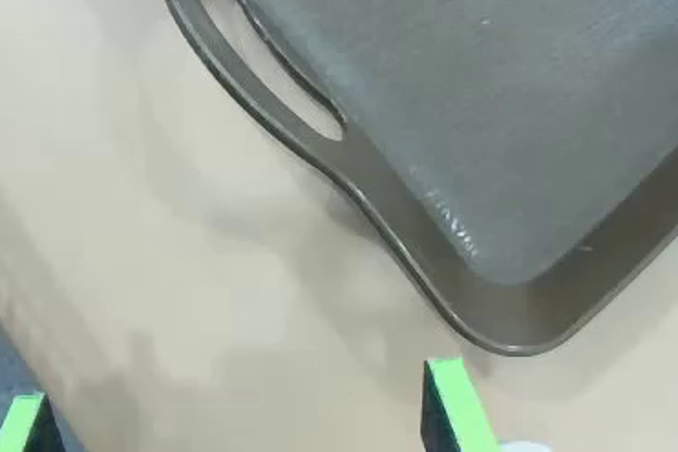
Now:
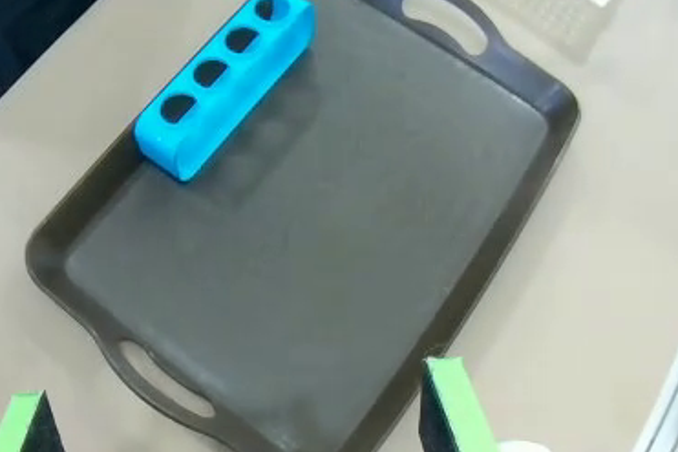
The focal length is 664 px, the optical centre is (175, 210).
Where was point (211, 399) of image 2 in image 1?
[340, 114]
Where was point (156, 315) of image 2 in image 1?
out of view
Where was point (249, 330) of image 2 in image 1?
[435, 8]
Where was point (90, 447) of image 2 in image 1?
[106, 155]
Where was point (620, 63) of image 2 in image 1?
out of view
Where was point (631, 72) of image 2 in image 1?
out of view
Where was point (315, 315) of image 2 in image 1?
[553, 16]
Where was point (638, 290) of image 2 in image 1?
out of view
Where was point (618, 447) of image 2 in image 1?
out of view
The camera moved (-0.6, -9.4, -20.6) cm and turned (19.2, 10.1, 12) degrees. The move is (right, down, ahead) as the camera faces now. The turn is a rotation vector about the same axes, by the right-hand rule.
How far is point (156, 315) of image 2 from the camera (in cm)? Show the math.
Match in image 1: out of view, so can't triangulate
Depth ~ 47.9 cm
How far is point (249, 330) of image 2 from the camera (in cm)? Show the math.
Match in image 1: (435, 8)
Lens distortion: too large to triangulate
Depth ~ 46.7 cm
